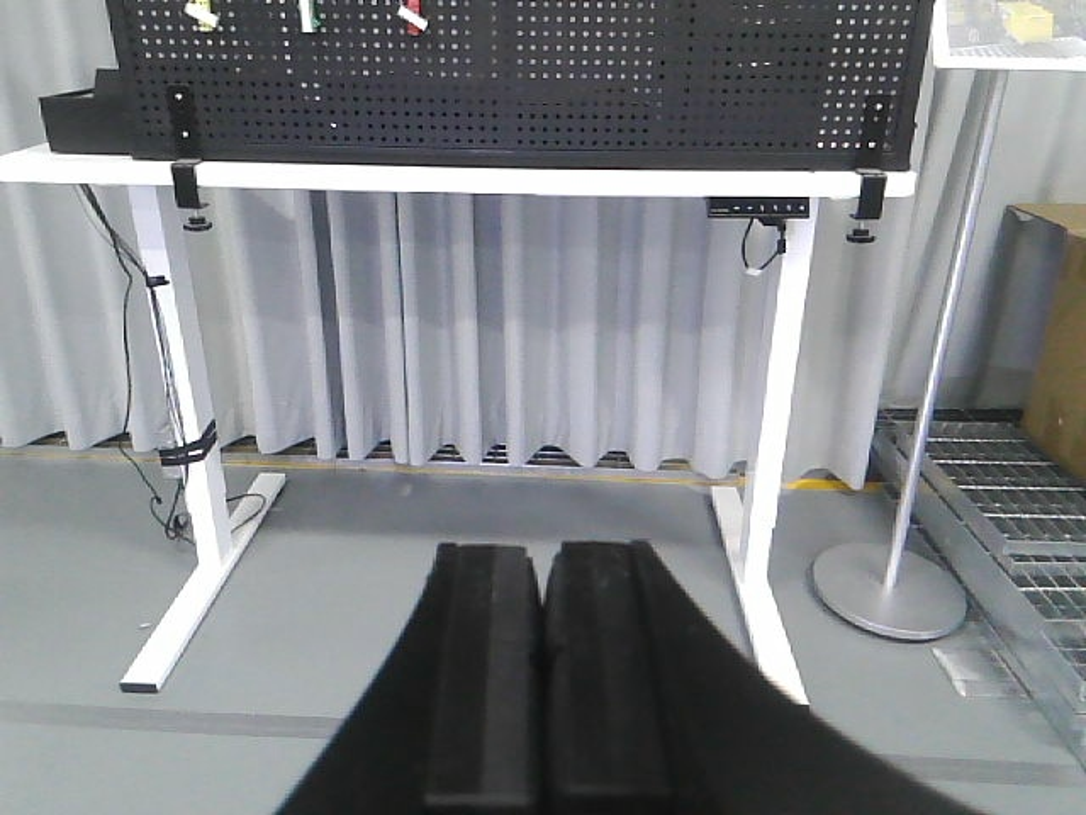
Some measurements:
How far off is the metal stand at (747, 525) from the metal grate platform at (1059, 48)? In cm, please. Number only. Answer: 90.9
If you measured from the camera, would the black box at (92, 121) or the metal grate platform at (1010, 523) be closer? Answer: black box
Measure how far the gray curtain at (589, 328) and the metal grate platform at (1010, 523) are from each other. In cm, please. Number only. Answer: 90.4
